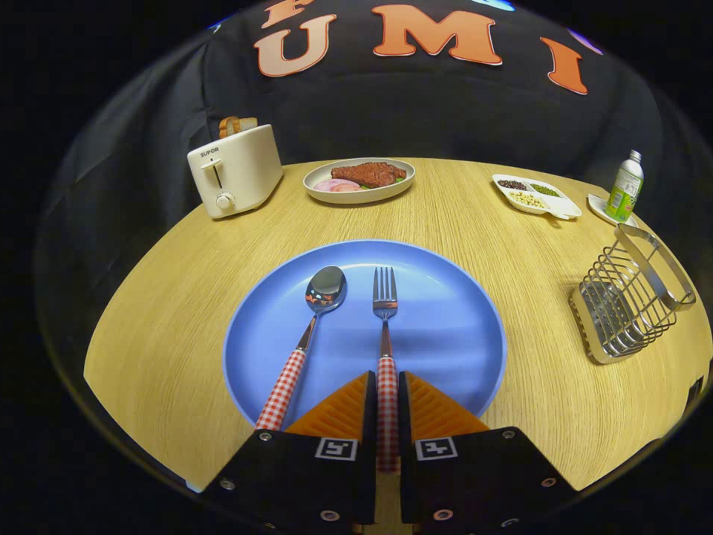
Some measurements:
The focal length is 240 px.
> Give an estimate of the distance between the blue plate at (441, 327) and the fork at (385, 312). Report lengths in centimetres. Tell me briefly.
Close to 4.8 centimeters.
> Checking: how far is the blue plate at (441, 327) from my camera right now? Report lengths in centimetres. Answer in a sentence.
The camera is 17.6 centimeters from the blue plate at (441, 327).
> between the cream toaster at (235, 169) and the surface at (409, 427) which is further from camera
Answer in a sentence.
The more distant is the cream toaster at (235, 169).
